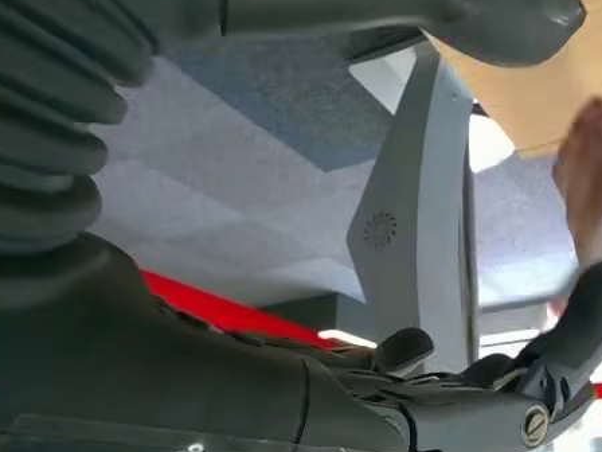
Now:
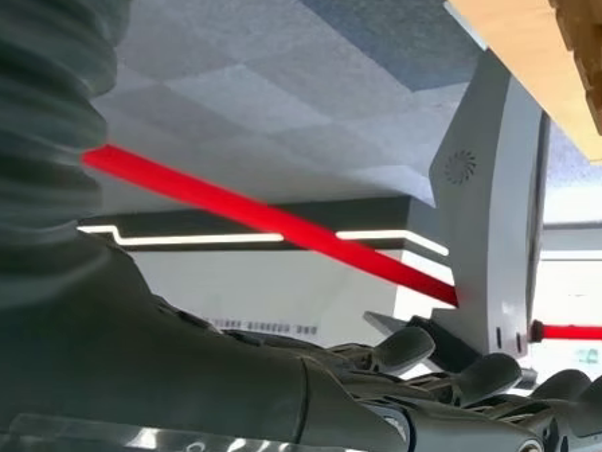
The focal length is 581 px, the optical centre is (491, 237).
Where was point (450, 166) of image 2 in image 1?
[370, 230]
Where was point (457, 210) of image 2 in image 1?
[381, 274]
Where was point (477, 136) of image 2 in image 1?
[396, 194]
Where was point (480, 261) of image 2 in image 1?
[412, 325]
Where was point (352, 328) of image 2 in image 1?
hidden
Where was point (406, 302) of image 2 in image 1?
hidden
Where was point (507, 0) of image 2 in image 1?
out of view
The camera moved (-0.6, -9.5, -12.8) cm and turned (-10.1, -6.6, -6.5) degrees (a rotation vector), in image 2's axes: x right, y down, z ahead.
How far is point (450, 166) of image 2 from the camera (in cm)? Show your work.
Match in image 1: (370, 230)
Lens distortion: small
Corrected for the turn = (370, 230) rotated by (10.1, 6.6, 6.5) degrees = (444, 117)
Disparity in y = 117 - 166 = -49 px
Pixels from centre = 117 - 237 = -120 px
Depth = (focal length * move down - pixels from centre * move ahead) / disparity = (581 * (-9.5) - (-120) * (-12.8)) / (-49) = (-5519.5 - 1536) / (-49) = -7055.5 / (-49) = 144.0 cm
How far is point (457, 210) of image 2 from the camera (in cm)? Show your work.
Match in image 1: (381, 274)
Lens distortion: small
Corrected for the turn = (381, 274) rotated by (10.1, 6.6, 6.5) degrees = (451, 163)
Disparity in y = 163 - 210 = -47 px
Pixels from centre = 163 - 237 = -74 px
Depth = (focal length * move down - pixels from centre * move ahead) / disparity = (581 * (-9.5) - (-74) * (-12.8)) / (-47) = (-5519.5 - 947.2) / (-47) = -6466.7 / (-47) = 137.6 cm
